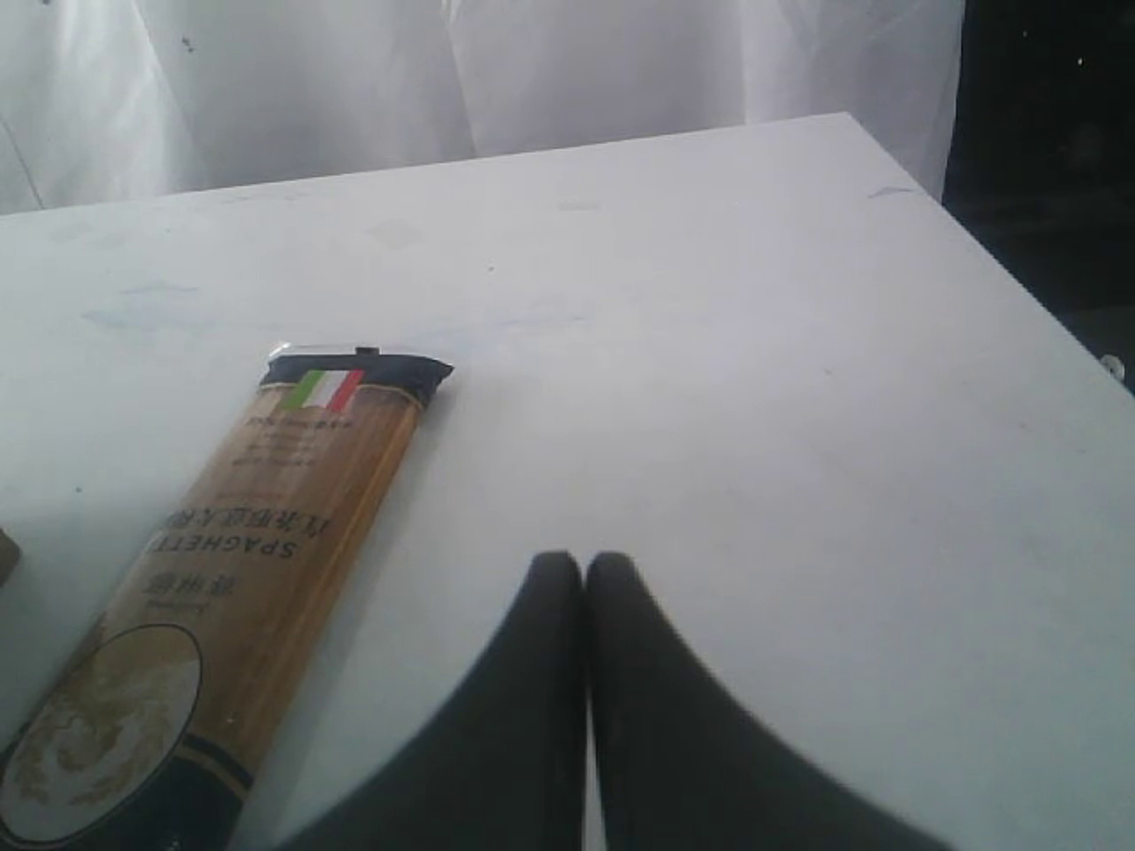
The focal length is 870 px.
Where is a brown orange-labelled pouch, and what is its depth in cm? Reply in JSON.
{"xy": [139, 754], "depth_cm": 26.5}
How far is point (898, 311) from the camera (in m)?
0.475
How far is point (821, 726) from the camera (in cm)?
28.5
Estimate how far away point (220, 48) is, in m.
0.725
